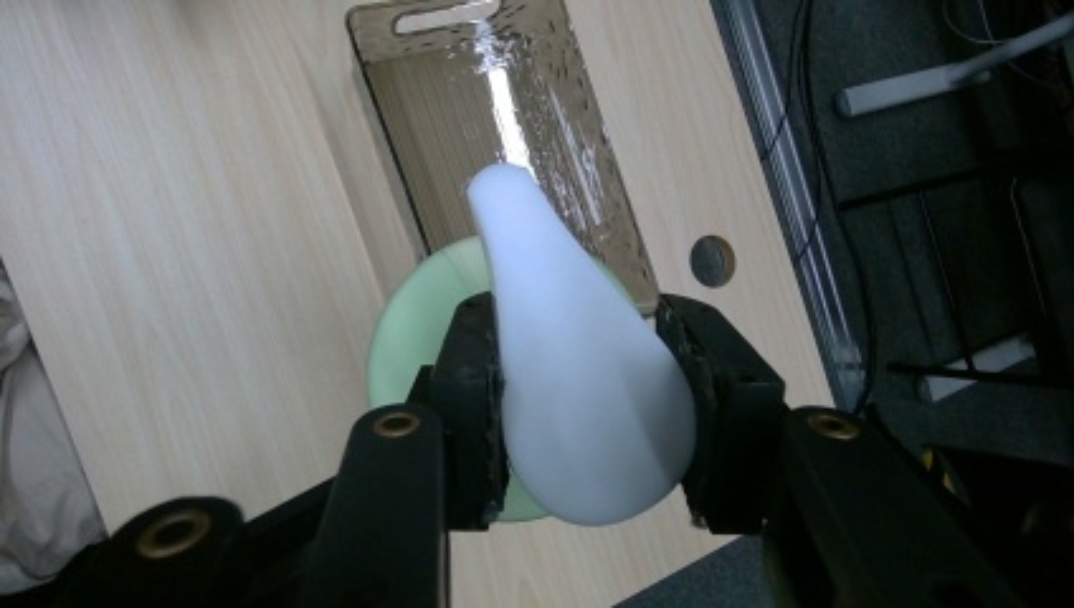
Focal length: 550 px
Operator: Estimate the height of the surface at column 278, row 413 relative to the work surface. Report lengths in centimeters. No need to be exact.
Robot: 0
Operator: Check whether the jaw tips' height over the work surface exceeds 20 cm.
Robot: yes
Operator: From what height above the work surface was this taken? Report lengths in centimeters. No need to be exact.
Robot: 44
